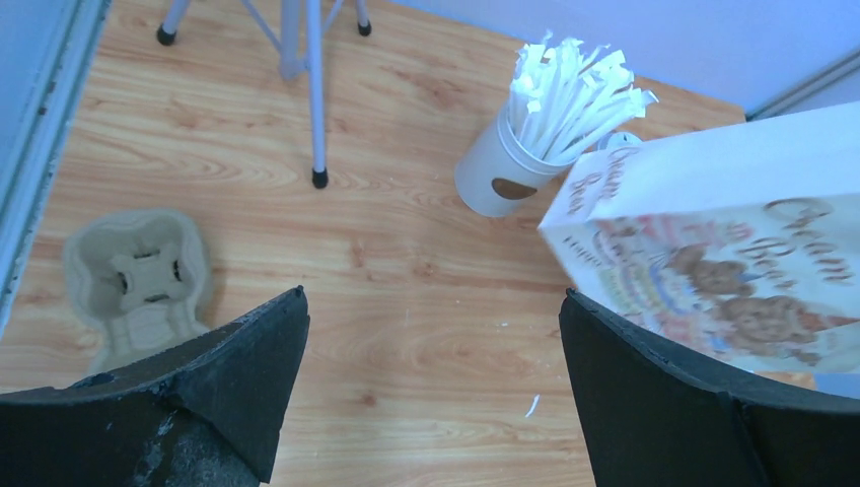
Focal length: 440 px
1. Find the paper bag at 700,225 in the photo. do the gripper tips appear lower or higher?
lower
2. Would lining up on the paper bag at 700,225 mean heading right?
yes
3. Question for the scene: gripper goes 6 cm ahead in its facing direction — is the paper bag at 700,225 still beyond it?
yes
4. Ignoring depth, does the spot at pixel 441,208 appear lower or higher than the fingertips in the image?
higher
